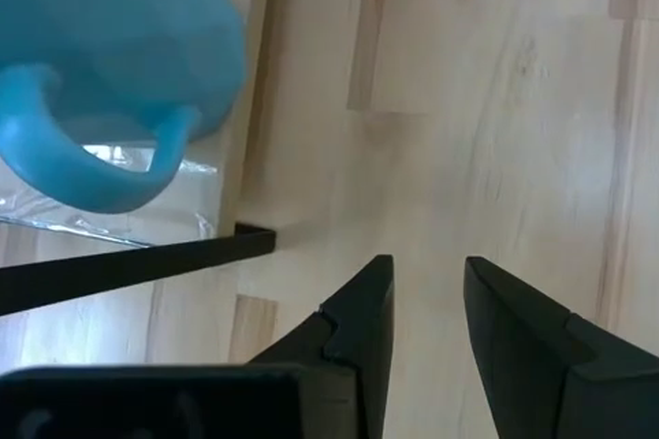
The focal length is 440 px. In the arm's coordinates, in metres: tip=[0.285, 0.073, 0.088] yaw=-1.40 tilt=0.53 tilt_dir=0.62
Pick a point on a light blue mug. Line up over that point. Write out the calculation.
Light blue mug: pixel (99, 51)
Going straight down, the gripper lands at: (463, 265)
Offset right in the image ~ -0.076 m
Offset up in the image ~ 0.055 m
Image right, in the arm's axes = (cos(yaw), sin(yaw)) = (cos(-1.40), sin(-1.40)) = (0.170, -0.985)
Image up, in the arm's axes = (-sin(yaw), cos(yaw)) = (0.985, 0.170)
Move = offset right * image right + offset up * image up = -0.076 * (0.170, -0.985) + 0.055 * (0.985, 0.170) = (0.041, 0.084) m
Goal = tip + move = (0.285, 0.073) + (0.041, 0.084) = (0.326, 0.157) m
Length of the move = sqrt(0.041**2 + 0.084**2) = 0.093 m
Lined up before the move (within 0.02 m)? 0.093 >= 0.02, so no
